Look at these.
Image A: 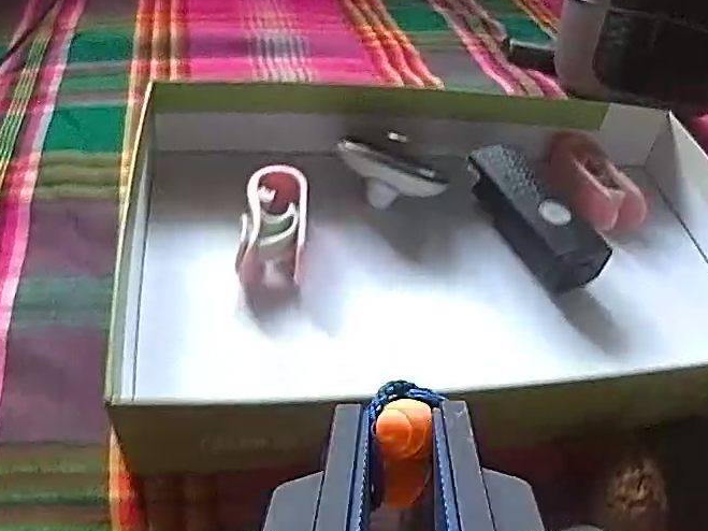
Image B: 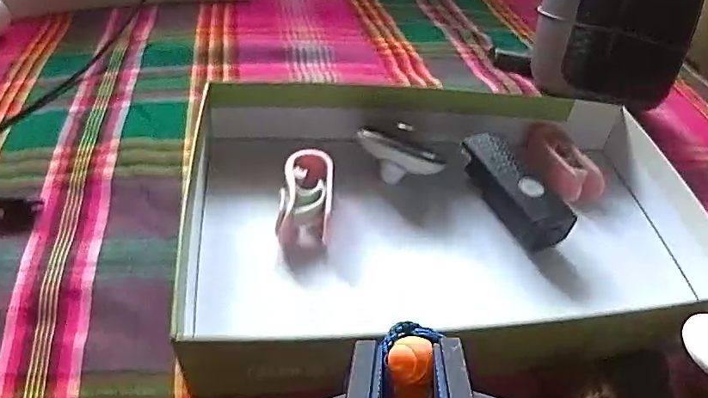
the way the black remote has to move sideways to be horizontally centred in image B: left.
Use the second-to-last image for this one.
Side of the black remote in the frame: right.
